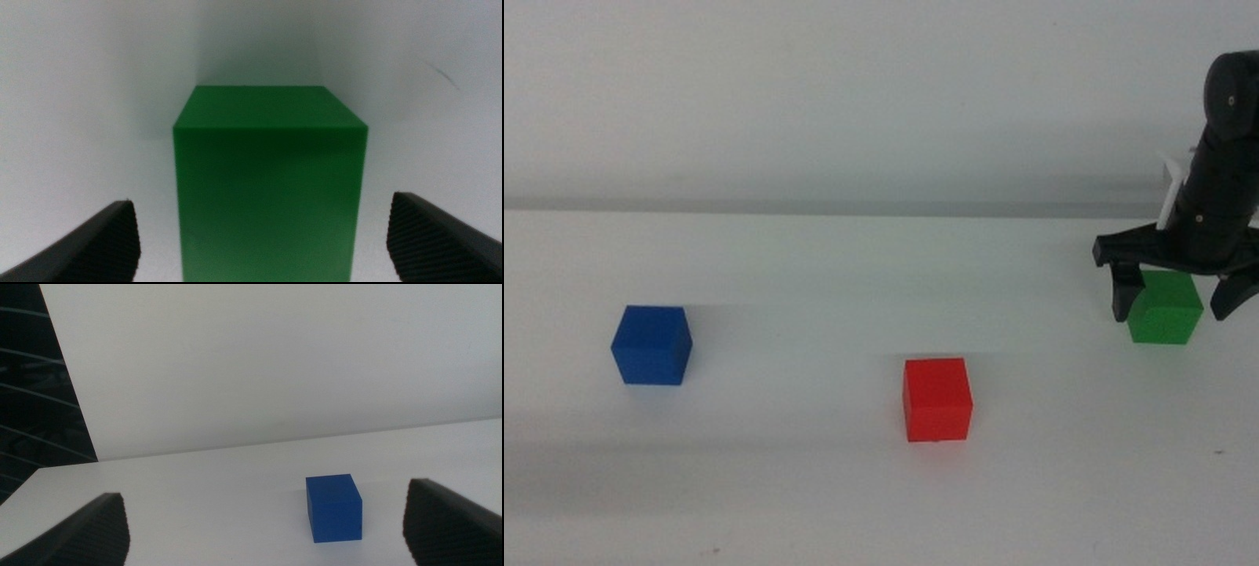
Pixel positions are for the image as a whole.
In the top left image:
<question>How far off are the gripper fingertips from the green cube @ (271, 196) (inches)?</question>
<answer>0.6 in</answer>
